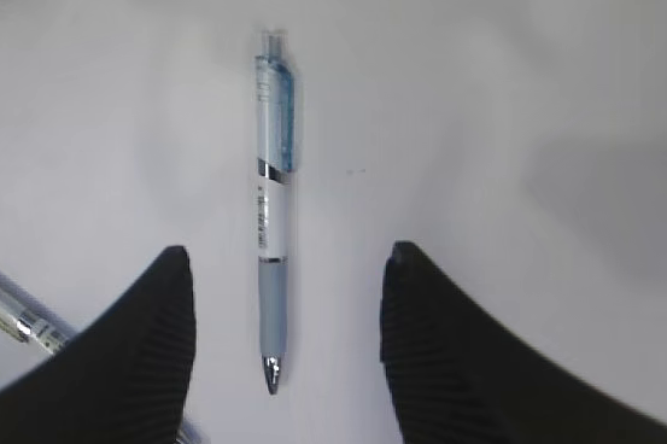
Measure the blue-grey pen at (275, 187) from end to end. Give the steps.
Physical size ≈ 15.1 cm
Opposite edges: (275, 33), (275, 393)
Size in the image = 393 - 33 = 360 px
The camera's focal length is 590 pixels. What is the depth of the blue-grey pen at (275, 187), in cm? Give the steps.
Depth = focal length × physical size / size in the image = 590 × 15.1 / 360 = 24.7 cm
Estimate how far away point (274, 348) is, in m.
0.244
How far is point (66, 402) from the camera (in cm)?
6.9
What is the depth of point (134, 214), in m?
0.263
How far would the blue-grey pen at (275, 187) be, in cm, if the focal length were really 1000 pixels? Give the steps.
Depth = focal length × physical size / size in the image = 1000 × 15.1 / 360 = 41.9 cm
